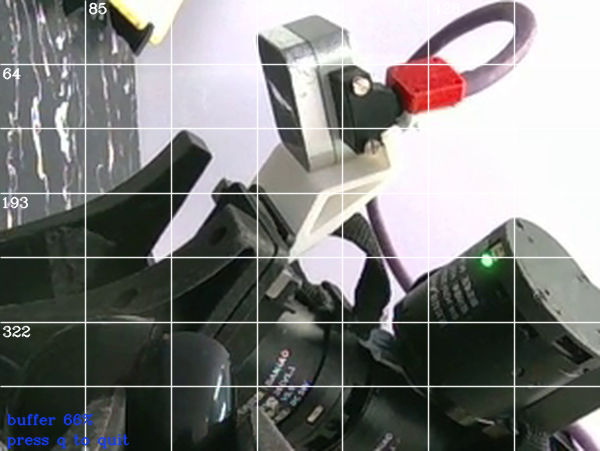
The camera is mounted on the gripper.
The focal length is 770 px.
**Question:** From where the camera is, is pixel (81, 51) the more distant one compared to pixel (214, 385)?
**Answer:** yes

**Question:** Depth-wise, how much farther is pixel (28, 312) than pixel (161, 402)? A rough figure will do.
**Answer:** 0.09 m

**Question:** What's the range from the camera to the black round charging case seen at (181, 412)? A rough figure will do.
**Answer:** 0.13 m

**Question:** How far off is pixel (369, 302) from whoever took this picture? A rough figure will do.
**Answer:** 0.30 m

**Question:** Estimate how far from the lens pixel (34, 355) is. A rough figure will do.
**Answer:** 0.22 m

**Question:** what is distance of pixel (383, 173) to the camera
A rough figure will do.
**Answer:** 0.25 m

